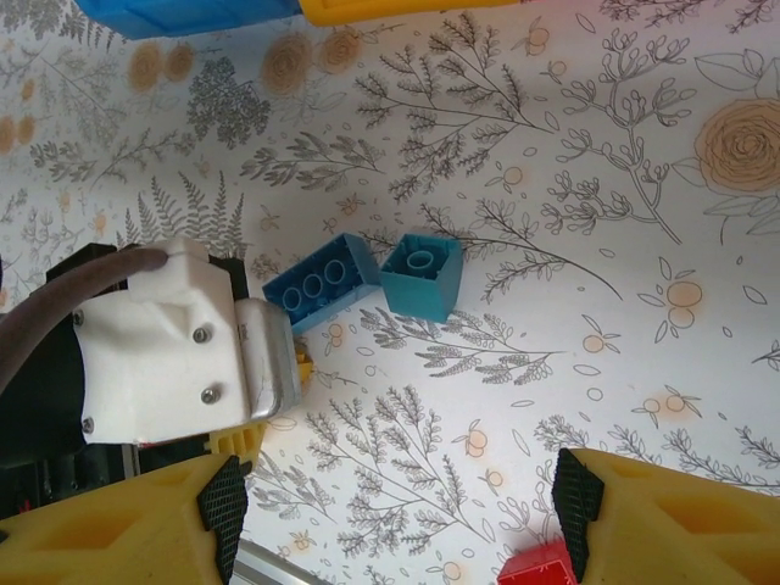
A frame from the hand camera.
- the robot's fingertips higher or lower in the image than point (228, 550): higher
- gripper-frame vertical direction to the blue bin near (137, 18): up
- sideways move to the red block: 62 millimeters right
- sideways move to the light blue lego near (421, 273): 13 millimeters right
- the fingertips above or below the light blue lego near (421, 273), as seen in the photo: below
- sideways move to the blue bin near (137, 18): 168 millimeters left
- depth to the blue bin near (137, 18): 311 millimeters
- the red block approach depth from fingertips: 61 millimeters
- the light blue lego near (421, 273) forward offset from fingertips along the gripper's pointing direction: 145 millimeters
